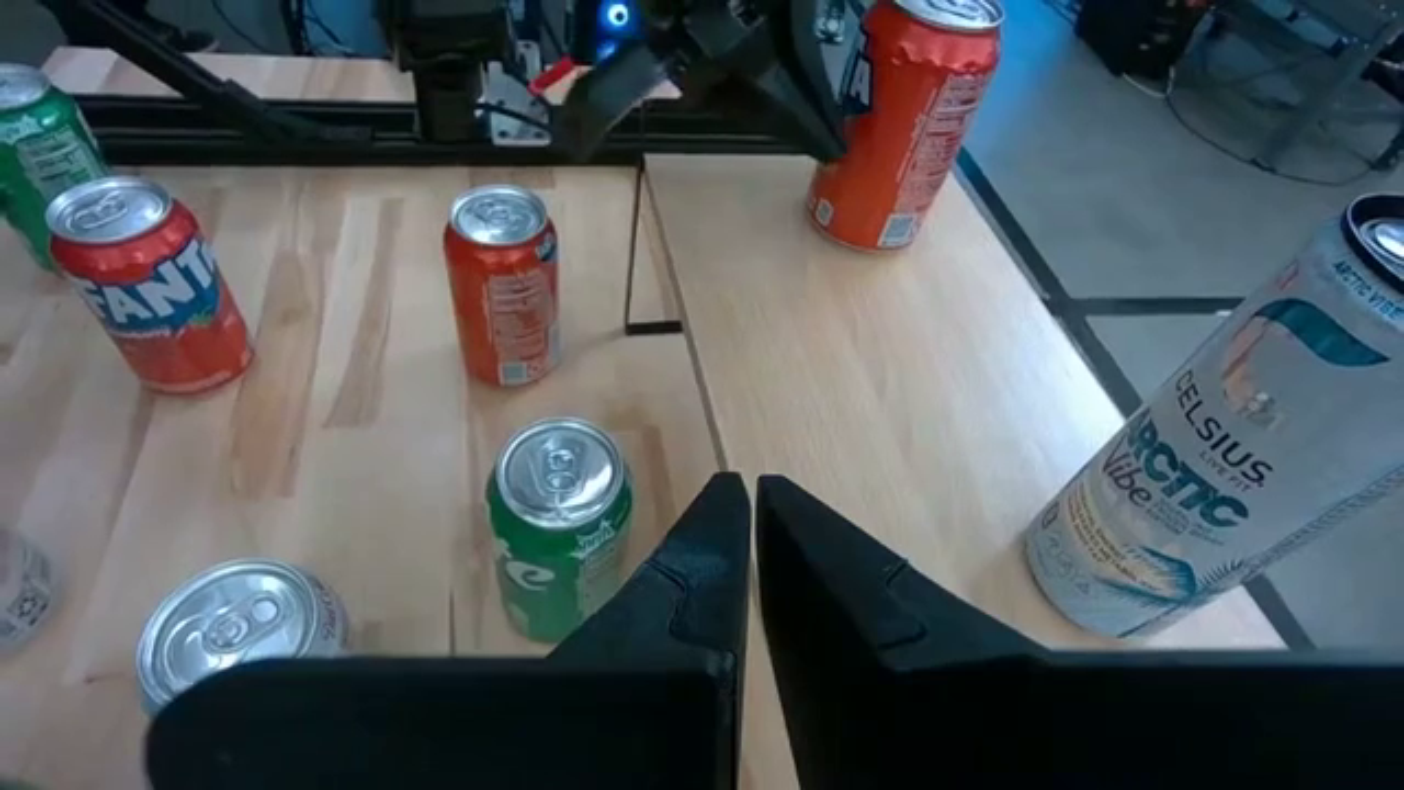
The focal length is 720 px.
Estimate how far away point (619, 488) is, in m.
0.303
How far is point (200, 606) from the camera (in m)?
0.249
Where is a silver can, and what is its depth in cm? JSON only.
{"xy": [251, 613], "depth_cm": 25.0}
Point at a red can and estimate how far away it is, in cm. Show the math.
Location: (128, 249)
Edge pixels: (99, 318), (206, 246)
Apparent span = √((206 - 99)² + (318 - 246)²) = 129 px
Actual span ≈ 6.5 cm
Depth = focal length × actual span / apparent span = 720 × 6.5 / 129 = 36.3 cm
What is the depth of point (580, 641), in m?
0.062
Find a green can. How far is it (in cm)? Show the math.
Location: (558, 486)
Edge pixels: (496, 538), (629, 519)
Apparent span = √((629 - 496)² + (538 - 519)²) = 134 px
Actual span ≈ 5.5 cm
Depth = focal length × actual span / apparent span = 720 × 5.5 / 134 = 29.6 cm
